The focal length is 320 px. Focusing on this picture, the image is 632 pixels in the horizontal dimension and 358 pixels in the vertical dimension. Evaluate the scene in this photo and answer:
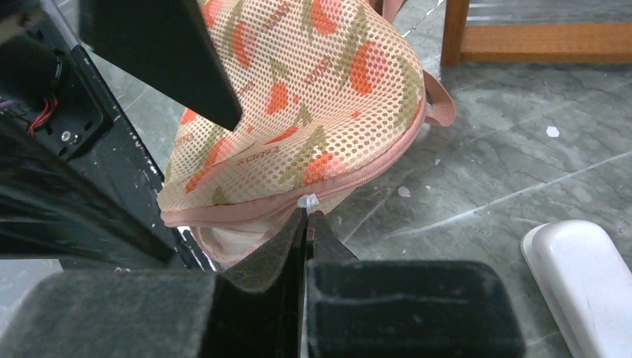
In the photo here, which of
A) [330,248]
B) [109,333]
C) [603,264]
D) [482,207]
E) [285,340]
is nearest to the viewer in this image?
[109,333]

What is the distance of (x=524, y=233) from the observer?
0.186m

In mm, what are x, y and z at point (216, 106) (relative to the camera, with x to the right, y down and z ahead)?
(-50, -34, 154)

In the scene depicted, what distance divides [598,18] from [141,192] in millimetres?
347

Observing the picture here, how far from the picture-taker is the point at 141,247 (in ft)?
0.329

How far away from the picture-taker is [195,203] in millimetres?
150

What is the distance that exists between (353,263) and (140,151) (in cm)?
29.6

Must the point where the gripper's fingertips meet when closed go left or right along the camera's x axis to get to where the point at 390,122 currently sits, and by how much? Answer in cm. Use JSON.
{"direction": "right", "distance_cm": 3.8}

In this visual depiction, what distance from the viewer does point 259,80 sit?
0.694 ft

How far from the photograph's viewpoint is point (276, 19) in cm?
20.2

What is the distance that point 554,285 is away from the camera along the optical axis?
15.2 cm

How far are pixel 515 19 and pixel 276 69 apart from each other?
155mm

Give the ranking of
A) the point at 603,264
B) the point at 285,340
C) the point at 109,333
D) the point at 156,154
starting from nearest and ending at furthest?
the point at 109,333, the point at 285,340, the point at 603,264, the point at 156,154

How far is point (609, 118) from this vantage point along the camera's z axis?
0.186 m

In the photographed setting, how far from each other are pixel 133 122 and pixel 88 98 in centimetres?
5.5

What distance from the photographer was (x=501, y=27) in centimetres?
19.1

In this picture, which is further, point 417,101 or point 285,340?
point 417,101

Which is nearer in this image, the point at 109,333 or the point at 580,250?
the point at 109,333

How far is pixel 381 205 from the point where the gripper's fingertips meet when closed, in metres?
0.078

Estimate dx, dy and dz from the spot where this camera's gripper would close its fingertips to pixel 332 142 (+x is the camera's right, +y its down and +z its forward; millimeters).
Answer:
(10, -35, 1)

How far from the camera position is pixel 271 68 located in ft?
0.682

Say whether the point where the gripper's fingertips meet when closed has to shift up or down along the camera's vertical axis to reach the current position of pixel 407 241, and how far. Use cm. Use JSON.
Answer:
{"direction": "down", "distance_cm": 2.1}

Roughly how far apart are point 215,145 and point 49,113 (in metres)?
0.231

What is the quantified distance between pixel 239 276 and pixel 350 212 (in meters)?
0.150

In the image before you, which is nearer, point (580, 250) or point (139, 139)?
point (580, 250)

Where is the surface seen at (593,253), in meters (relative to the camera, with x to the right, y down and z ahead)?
(0.122, 0.034, 0.143)

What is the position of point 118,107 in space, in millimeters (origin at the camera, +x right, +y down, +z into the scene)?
(-191, -66, 301)
